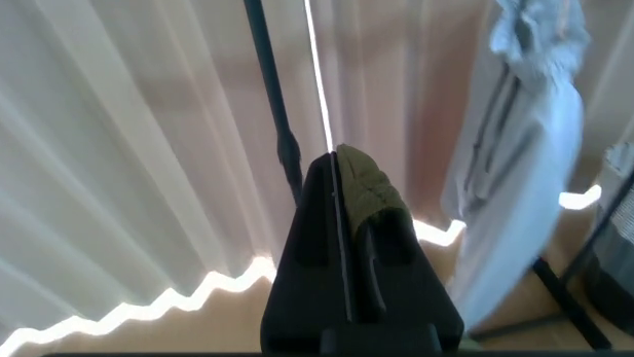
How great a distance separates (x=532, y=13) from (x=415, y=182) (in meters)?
0.65

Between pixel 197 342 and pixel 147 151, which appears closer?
pixel 147 151

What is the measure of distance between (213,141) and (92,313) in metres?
0.90

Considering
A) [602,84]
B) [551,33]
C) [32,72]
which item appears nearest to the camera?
[551,33]

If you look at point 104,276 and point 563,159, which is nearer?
point 563,159

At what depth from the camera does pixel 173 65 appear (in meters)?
0.62

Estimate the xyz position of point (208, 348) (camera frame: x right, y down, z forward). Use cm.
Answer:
(-36.8, 57.2, 111.1)

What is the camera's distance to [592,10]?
2.333ft

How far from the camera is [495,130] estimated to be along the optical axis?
517mm

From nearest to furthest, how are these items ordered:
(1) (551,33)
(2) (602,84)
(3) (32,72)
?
(1) (551,33)
(3) (32,72)
(2) (602,84)

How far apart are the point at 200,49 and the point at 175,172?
0.33m

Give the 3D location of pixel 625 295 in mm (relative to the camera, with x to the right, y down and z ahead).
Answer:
(859, 327, 926)

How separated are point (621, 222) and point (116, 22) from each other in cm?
123.2

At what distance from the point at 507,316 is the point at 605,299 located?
0.28 metres

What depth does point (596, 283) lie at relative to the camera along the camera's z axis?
3.299 feet

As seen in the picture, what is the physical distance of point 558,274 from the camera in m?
1.11

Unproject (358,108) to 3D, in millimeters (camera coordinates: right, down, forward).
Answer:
(92, -158, 756)

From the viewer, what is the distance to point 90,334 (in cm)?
119.5

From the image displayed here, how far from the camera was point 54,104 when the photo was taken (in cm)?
63.7

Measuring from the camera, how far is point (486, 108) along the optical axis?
1.706 feet

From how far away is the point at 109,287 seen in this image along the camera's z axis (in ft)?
3.55

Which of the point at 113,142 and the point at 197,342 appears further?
the point at 197,342

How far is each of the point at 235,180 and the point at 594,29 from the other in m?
0.91
